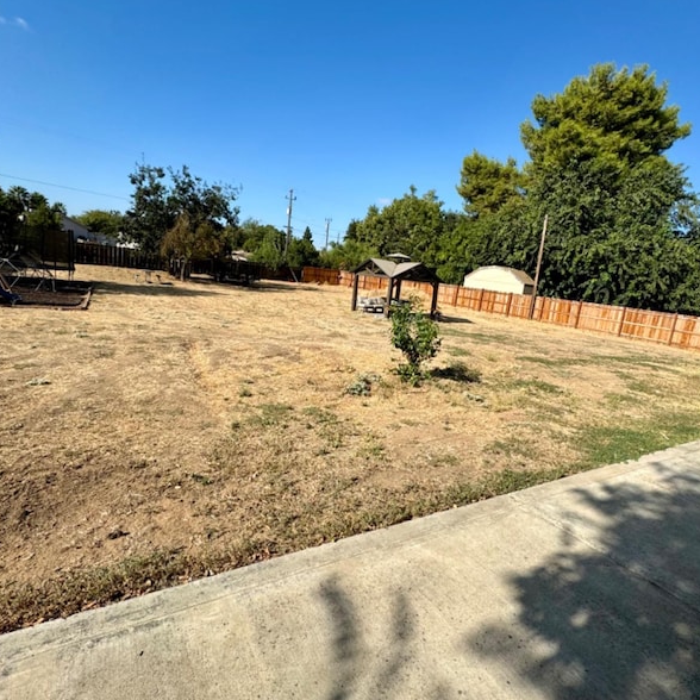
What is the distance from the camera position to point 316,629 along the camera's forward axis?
1990mm

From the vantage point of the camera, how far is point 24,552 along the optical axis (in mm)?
2455

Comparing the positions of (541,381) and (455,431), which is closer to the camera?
(455,431)

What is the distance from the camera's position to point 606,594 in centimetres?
237

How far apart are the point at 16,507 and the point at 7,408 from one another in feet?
7.35

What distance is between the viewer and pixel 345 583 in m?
2.31

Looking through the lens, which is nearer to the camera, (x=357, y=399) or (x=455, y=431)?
(x=455, y=431)

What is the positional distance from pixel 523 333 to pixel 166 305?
1329 centimetres

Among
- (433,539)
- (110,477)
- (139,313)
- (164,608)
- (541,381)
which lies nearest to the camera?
(164,608)

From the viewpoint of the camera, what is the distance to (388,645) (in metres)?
1.92

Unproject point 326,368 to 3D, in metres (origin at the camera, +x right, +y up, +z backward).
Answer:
(-0.40, -0.32, -7.53)

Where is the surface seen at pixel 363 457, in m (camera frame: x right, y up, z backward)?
(0.13, -1.01, -4.07)

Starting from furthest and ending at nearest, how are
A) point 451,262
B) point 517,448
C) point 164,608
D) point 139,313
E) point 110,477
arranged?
point 451,262 > point 139,313 > point 517,448 > point 110,477 > point 164,608

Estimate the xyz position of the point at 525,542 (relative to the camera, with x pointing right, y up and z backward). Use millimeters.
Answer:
(1135, -1240, -2808)

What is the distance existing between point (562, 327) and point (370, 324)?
11128mm

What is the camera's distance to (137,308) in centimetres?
1363

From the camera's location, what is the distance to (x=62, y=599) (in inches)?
83.6

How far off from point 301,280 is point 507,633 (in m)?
38.1

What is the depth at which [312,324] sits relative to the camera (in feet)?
45.2

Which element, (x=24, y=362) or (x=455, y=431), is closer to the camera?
(x=455, y=431)

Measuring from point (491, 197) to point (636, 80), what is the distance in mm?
12235

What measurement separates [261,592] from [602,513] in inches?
101

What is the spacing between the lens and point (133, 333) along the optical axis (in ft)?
31.0
